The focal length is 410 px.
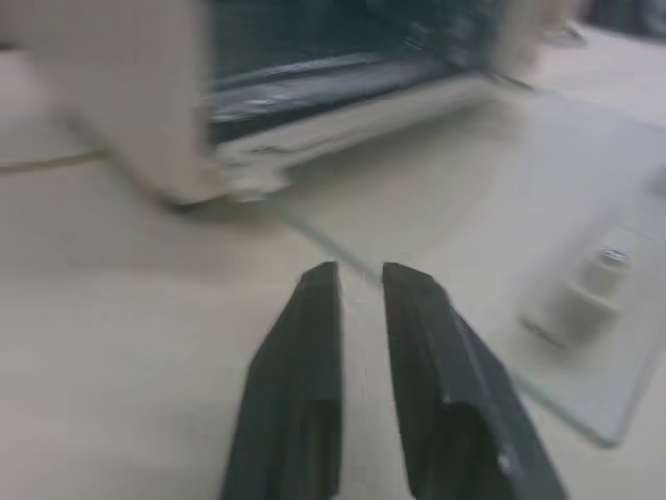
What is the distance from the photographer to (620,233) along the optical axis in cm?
19.2

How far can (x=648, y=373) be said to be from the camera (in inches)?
5.31

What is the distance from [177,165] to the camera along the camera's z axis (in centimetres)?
15.5

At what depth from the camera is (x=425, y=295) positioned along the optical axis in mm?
78

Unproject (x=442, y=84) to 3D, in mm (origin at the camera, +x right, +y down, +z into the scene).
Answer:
(63, -97, 237)

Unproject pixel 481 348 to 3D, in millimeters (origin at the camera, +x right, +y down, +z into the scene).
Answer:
(24, 16, 68)

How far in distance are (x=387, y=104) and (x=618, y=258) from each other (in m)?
0.120

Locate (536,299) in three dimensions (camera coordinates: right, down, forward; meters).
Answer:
(0.077, 0.018, 0.155)

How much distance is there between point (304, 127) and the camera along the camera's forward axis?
0.174 m

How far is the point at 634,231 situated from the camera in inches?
7.68

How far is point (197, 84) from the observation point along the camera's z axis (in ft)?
0.446

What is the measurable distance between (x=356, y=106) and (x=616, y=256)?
0.408 ft

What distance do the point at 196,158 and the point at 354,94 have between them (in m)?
0.089

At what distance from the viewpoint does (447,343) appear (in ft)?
0.217

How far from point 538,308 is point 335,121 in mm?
113

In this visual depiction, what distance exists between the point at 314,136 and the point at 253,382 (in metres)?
0.128

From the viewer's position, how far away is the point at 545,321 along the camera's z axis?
147mm

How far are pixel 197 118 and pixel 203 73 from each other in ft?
0.050
